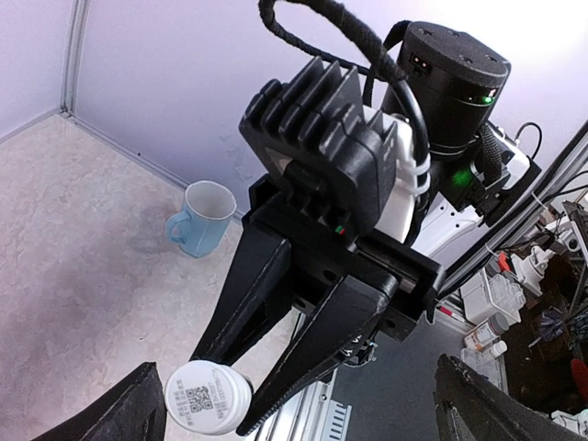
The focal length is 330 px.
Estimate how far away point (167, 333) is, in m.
0.42
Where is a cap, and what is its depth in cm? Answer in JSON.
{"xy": [209, 394], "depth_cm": 9.3}
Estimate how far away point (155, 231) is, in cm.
53.0
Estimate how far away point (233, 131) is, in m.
0.62
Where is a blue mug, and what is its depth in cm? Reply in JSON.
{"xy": [198, 227], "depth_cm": 46.8}
